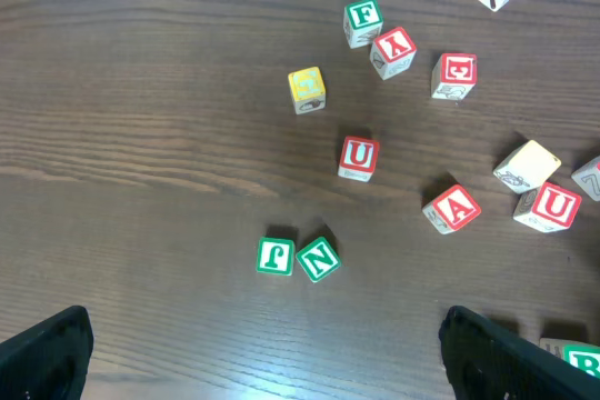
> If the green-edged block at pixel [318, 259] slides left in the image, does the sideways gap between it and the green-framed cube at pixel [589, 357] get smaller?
no
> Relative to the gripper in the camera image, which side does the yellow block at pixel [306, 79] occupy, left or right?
right
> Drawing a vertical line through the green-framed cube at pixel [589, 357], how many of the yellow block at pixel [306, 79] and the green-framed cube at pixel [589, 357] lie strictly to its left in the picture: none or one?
one
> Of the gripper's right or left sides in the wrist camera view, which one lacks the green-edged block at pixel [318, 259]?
left
